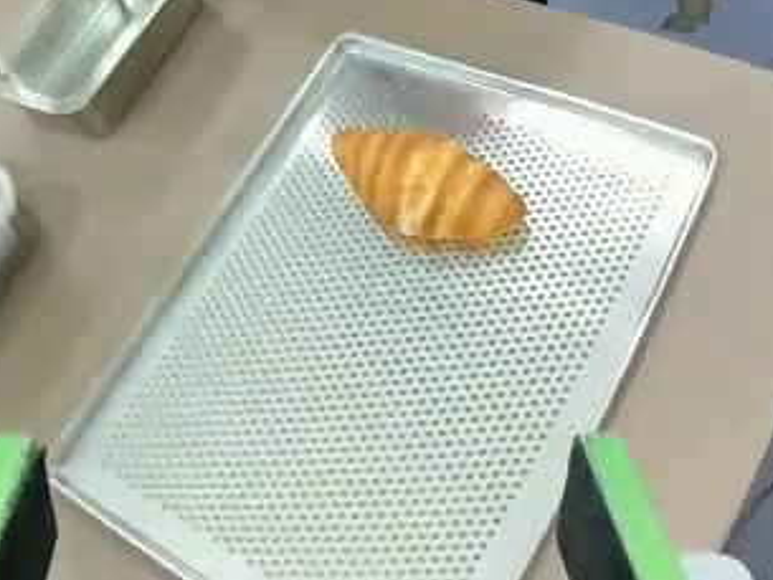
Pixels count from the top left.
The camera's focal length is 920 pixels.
Compared with 5.7 in, is the bread near x=424, y=186 narrower?
yes
For the bread near x=424, y=186 to reach the location of the tray near x=356, y=429, what distances along the camera's left/right, up/down and forward/back are needed? [inches] Roughly is fine.
2 in left, 6 in down and 1 in back
